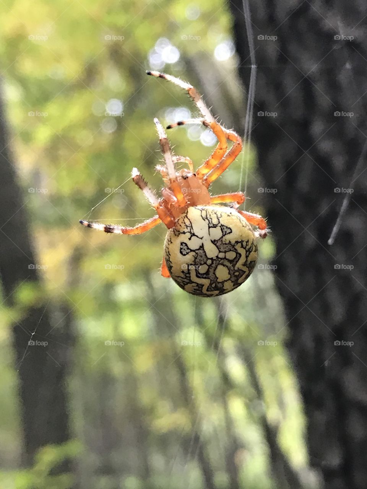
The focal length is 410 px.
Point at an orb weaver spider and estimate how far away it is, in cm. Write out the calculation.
Location: (197, 216)
Edge pixels: (174, 77), (215, 294)
Apparent size = √((215 − 174)² + (294 − 77)²) = 221 px
Actual size ≈ 3.3 cm
Distance from the camera = focal length × actual size / apparent size = 410 × 3.3 / 221 = 6.1 cm
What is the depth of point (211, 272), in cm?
5.8
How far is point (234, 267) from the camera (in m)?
0.06
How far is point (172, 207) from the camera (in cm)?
6.3
